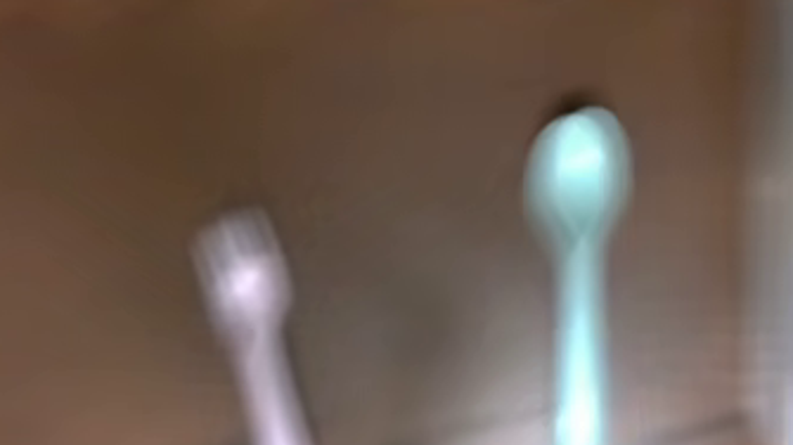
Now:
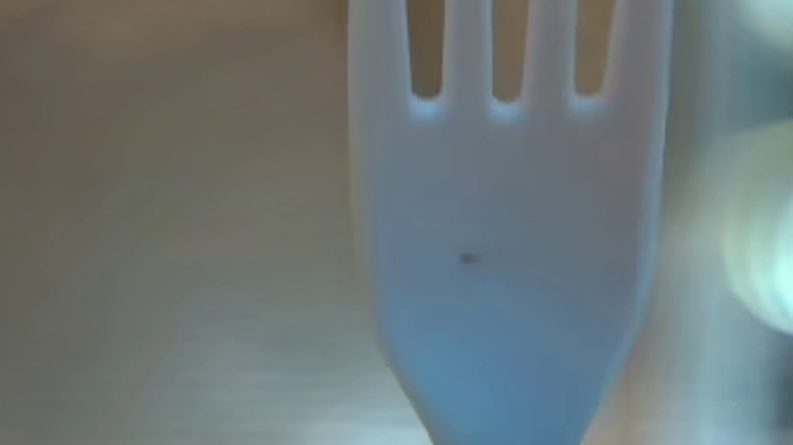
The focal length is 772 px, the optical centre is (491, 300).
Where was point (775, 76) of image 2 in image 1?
out of view
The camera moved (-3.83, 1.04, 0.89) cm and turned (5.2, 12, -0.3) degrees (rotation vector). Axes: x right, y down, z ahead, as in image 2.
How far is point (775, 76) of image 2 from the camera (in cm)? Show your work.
Match in image 1: out of view, so can't triangulate
Depth: about 33.9 cm
